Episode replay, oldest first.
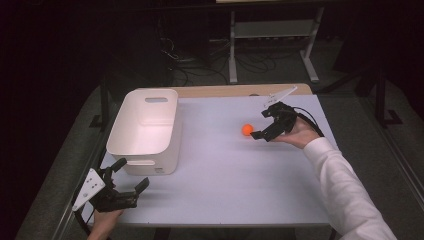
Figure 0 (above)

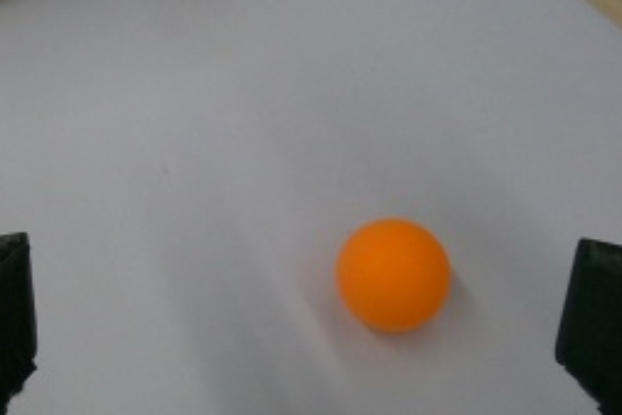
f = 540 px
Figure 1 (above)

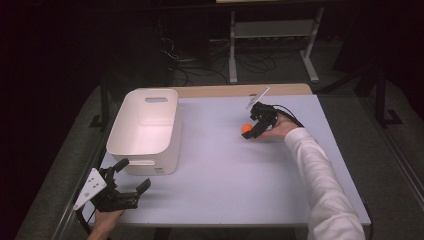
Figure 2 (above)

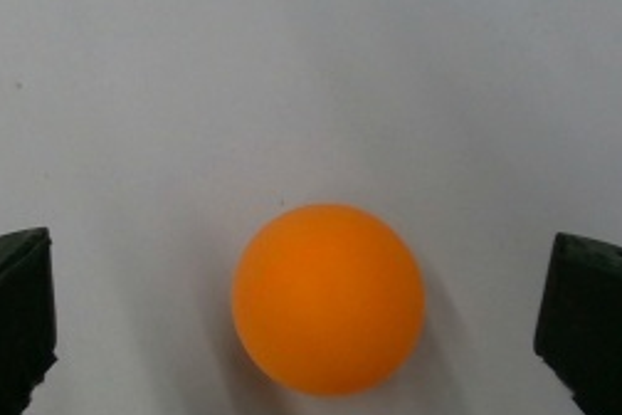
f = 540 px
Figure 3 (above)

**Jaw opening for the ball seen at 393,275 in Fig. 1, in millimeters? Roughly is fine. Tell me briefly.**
About 40 mm.

